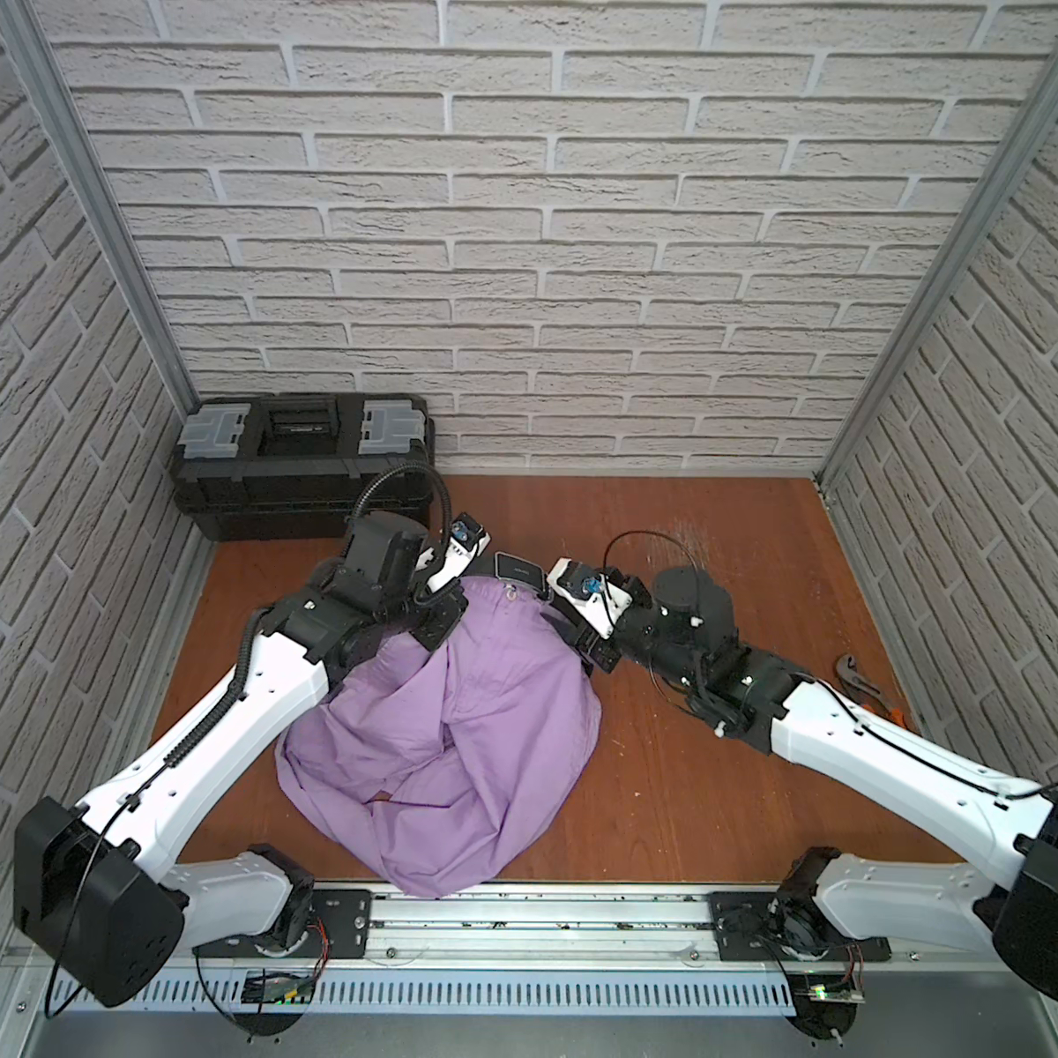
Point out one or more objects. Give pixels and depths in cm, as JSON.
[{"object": "black plastic toolbox", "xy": [243, 468], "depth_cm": 99.8}]
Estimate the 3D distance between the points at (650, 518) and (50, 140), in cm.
102.3
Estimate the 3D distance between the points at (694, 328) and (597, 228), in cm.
23.9
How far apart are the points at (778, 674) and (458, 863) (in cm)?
44.9
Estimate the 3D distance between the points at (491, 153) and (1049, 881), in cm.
90.2
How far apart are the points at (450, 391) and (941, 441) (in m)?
0.779
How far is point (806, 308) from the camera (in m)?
1.010
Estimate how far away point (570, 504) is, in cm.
120.6
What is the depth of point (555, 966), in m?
0.752
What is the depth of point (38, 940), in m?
0.422
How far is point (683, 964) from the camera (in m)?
0.739
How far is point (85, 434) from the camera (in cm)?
86.2
